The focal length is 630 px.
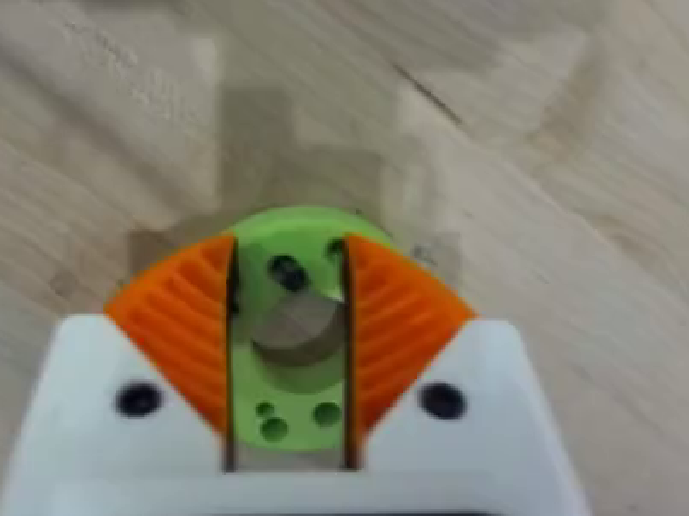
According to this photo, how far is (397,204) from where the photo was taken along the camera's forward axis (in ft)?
0.734

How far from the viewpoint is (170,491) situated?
109 mm

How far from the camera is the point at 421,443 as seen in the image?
0.122 meters

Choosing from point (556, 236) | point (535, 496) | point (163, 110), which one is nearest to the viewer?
point (535, 496)

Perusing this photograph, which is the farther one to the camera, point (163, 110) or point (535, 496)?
point (163, 110)

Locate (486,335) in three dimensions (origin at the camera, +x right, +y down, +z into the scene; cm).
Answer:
(3.2, 1.8, 14.9)

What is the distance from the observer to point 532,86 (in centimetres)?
21.9

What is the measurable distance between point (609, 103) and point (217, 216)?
14.1cm

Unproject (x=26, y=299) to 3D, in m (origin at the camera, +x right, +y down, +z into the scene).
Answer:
(-0.111, 0.015, 0.208)

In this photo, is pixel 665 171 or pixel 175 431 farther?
pixel 665 171

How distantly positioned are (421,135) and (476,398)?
11.0 cm

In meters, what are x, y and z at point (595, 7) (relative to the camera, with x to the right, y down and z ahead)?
(0.082, -0.083, 0.215)

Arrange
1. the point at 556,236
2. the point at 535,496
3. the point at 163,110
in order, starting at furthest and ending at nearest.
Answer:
the point at 556,236 → the point at 163,110 → the point at 535,496

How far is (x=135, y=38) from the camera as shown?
18.8 cm

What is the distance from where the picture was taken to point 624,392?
0.270 m

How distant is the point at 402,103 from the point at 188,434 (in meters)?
0.135

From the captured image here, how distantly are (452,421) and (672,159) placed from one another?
0.162 meters

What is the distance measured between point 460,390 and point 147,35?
140 mm

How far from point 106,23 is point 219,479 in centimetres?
14.4

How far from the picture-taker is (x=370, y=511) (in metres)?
0.108

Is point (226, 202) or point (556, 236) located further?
point (556, 236)

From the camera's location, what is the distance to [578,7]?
213mm

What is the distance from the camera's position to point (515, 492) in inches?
4.45
